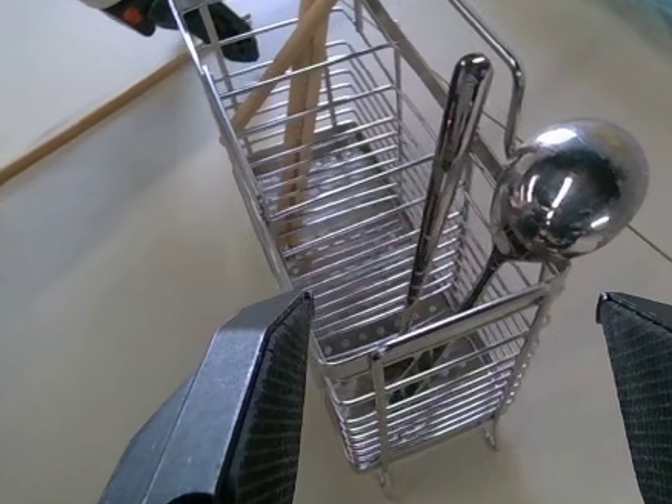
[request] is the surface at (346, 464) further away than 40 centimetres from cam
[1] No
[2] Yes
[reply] 1
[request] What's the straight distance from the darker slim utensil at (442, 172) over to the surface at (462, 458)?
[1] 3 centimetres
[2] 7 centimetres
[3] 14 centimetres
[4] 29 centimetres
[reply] 3
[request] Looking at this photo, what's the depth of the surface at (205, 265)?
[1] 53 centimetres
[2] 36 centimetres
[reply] 2
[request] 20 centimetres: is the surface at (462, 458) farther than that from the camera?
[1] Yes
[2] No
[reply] 1
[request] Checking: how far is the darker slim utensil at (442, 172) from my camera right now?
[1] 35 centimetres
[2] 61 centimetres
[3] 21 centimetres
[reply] 3
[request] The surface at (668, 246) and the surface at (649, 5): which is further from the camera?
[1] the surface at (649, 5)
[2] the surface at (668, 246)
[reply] 1
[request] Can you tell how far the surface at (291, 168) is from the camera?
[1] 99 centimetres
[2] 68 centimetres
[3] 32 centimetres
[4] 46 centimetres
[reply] 3
